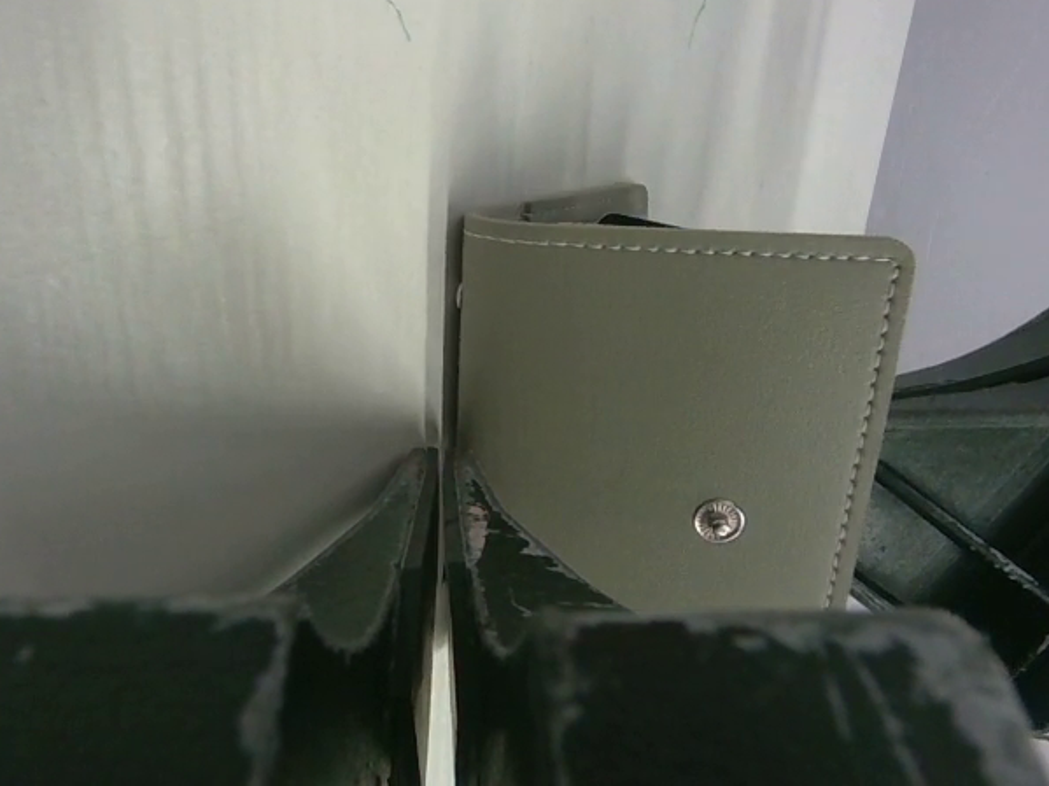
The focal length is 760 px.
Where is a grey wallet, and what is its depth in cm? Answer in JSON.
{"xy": [675, 361], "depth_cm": 12.8}
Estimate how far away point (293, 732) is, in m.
0.034
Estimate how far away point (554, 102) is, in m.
0.160
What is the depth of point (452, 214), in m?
0.140
